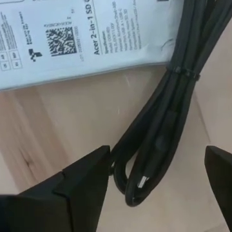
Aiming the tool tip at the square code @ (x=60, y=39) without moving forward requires 50mm to the left and 56mm up.
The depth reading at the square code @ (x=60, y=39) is 104mm.
